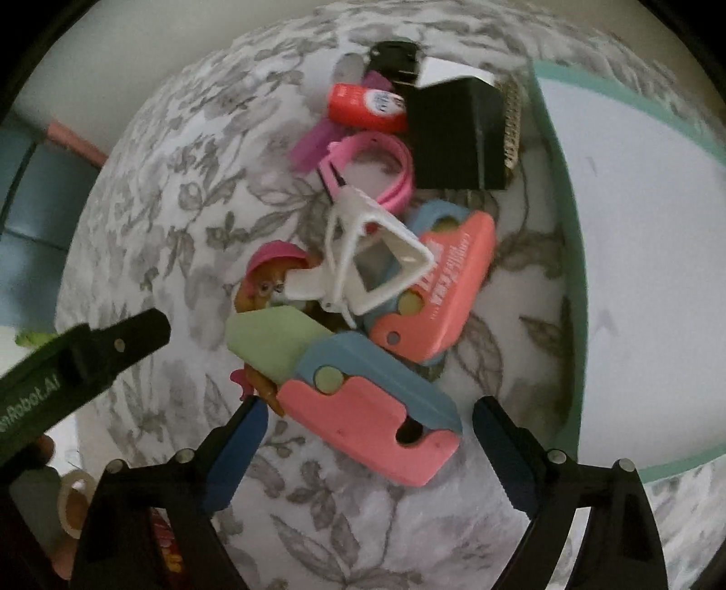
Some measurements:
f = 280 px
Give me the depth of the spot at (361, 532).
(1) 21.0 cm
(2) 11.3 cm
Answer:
(2) 11.3 cm
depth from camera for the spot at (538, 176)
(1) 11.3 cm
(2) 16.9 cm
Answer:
(1) 11.3 cm
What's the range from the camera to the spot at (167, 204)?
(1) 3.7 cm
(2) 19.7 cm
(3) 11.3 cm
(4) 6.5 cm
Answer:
(2) 19.7 cm
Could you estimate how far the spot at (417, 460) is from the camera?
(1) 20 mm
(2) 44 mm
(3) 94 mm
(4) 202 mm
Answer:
(3) 94 mm
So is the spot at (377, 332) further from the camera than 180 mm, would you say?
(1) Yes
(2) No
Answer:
(2) No
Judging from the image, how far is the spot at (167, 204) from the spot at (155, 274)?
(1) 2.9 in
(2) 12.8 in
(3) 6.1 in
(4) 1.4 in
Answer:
(1) 2.9 in
